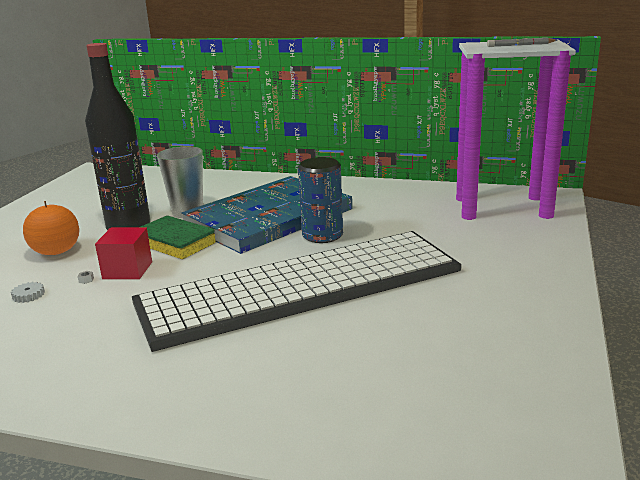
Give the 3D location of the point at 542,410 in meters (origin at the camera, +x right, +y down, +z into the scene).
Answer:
(0.222, 0.170, 0.676)

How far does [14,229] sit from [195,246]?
36.0 cm

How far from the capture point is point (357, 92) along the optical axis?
139.2 centimetres

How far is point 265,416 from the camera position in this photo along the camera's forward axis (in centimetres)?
68.7

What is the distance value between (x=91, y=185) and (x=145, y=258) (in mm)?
439

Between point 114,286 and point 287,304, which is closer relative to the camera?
point 287,304

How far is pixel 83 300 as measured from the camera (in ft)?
3.042

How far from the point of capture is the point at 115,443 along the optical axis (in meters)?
0.660

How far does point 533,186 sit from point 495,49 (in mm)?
265

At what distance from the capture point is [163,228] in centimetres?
108.1

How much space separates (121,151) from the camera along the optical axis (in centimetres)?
108.4

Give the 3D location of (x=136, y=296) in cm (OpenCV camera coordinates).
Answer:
(-24.4, 7.5, 90.1)

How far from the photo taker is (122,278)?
3.210 feet

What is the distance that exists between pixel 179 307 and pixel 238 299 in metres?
0.075

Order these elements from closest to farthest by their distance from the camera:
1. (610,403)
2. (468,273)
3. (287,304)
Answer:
(610,403), (287,304), (468,273)

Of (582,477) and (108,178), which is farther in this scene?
(108,178)

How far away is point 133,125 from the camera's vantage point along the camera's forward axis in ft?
3.594
